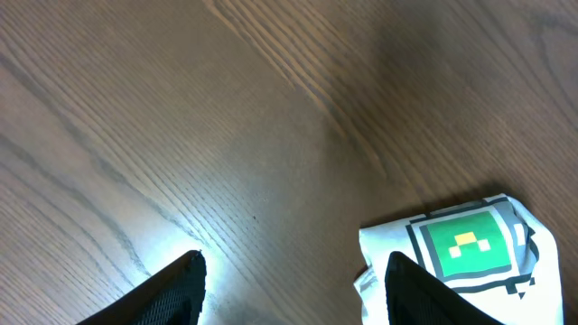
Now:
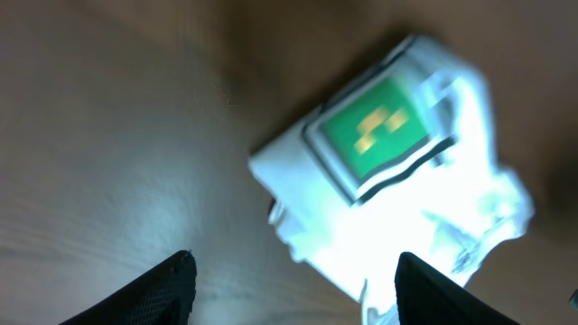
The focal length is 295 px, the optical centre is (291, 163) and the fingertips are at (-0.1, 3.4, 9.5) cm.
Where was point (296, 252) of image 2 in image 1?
[366, 314]
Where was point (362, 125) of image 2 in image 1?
[457, 238]
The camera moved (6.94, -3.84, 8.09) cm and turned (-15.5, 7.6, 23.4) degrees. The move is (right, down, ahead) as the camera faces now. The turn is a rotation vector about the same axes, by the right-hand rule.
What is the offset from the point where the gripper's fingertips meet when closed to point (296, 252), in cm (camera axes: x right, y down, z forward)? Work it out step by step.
In image 1: (366, 314)
Lens distortion: small
Corrected for the turn = (366, 314) rotated by (15.5, -7.6, -23.4) degrees = (355, 193)
Shift in x = 355 - 296 = 59 px
Pixels from centre = 355 - 291 = 64 px
Depth = (focal length × move right - pixels from centre × move ahead) / shift = (295 × 6.94 - 64 × 8.09) / 59 = (2047.3 - 517.76) / 59 = 1529.54 / 59 = 25.9 cm
Right of the camera = (x - centre x) × depth / focal length = (296 - 291) × 25.9 / 295 = 0.4 cm
Down from the camera = (y - centre y) × depth / focal length = (252 - 163) × 25.9 / 295 = 7.8 cm
Offset = (right, down, depth) - fingertips = (0.4, 7.8, 25.9) - (-0.1, 3.4, 9.5) = (0.5, 4.4, 16.4) cm
Would closing now pinch that exact spot? no
